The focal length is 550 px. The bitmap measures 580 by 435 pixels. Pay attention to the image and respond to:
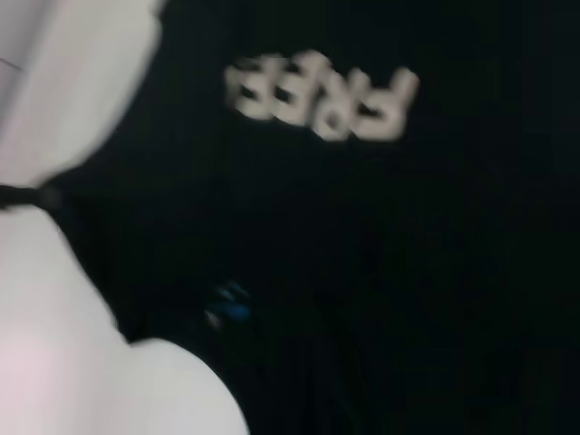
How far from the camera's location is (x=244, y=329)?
0.382 metres

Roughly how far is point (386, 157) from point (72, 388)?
341 millimetres

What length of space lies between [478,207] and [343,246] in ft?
0.285

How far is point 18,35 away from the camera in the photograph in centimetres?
77.8

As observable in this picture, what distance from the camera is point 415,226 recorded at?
1.048 ft

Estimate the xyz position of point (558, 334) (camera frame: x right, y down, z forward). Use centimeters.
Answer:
(12.3, 5.5, 26.0)

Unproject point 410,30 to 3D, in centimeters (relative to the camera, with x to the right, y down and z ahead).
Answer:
(7.5, -12.3, 36.2)

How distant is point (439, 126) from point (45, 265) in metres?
0.428

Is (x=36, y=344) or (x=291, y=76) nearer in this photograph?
(x=291, y=76)

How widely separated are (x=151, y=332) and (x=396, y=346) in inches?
8.38

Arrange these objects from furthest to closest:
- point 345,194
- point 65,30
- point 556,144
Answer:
1. point 65,30
2. point 345,194
3. point 556,144

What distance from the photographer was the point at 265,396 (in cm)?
35.8

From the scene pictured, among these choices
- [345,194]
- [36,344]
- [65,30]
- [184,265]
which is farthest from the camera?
[65,30]

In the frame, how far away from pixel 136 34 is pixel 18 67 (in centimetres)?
29.6

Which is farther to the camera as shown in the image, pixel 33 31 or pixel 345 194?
pixel 33 31

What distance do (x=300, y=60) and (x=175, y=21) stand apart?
18.5 centimetres

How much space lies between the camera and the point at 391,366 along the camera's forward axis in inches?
12.12

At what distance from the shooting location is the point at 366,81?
0.372 metres

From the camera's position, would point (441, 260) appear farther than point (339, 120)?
No

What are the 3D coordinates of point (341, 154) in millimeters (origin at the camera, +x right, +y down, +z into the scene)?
(31, -43, 367)

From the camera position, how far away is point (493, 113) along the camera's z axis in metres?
0.308

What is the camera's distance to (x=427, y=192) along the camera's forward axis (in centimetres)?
32.0

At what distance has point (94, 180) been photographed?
0.542 m
